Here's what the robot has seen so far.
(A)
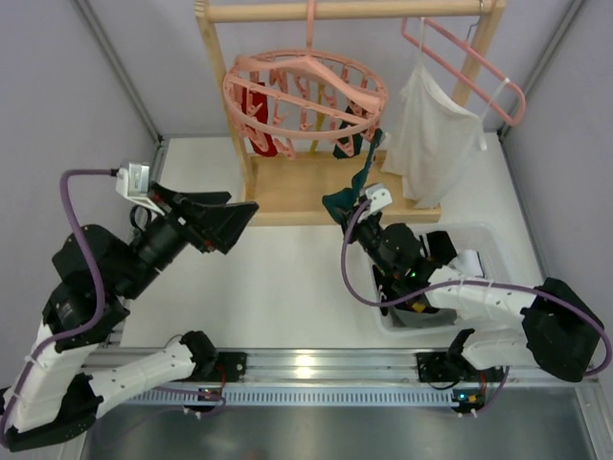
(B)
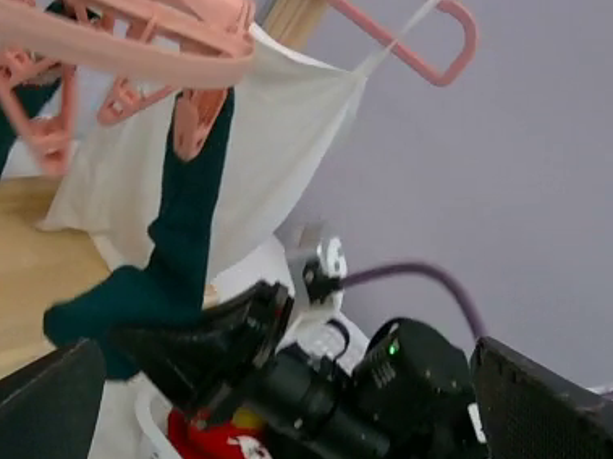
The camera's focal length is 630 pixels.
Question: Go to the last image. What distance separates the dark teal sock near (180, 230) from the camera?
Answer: It's 0.421 metres away.

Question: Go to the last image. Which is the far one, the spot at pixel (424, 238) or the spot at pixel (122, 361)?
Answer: The spot at pixel (424, 238) is farther.

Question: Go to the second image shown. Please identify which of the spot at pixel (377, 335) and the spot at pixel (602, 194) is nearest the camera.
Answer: The spot at pixel (377, 335), it seems.

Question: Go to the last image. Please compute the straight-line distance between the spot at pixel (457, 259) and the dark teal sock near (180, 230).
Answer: roughly 0.592 metres

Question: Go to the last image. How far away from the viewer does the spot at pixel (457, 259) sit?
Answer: About 0.929 metres from the camera.

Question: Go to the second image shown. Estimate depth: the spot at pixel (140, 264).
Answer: That's 0.769 metres.

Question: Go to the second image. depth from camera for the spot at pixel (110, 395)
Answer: 0.667 metres, roughly.

